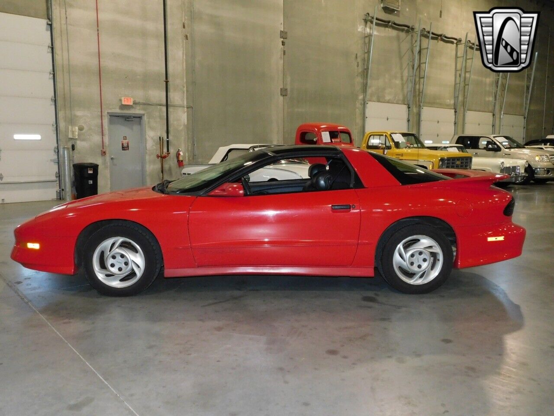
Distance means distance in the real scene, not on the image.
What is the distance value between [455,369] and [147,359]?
1849mm

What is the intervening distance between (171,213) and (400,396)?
7.51 feet

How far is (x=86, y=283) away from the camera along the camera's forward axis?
4.53 meters

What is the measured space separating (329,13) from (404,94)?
4836mm

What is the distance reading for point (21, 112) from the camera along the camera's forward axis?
10773 millimetres

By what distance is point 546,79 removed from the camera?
89.7 feet

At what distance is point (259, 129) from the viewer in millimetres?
14742

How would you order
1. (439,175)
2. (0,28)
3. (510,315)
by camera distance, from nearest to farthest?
(510,315) < (439,175) < (0,28)

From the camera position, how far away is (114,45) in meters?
11.9

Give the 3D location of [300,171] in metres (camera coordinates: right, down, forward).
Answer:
(0.42, -0.64, 8.68)

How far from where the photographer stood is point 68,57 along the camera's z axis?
36.8 ft

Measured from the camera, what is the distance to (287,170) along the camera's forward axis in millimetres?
8688

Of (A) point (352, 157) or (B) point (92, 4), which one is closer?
(A) point (352, 157)

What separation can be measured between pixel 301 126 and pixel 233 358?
1035 centimetres

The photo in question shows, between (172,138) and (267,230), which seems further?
(172,138)

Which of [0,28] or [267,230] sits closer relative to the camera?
[267,230]

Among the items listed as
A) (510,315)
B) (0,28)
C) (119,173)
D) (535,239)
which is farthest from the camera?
(119,173)

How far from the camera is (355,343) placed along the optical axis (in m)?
3.25

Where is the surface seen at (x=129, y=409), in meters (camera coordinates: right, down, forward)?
(-0.74, 1.01, 2.44)

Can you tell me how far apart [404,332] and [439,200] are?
129cm

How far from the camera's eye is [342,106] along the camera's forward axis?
1697 centimetres

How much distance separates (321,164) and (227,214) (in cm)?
129

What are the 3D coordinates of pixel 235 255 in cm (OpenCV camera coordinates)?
(-34, 39, 402)
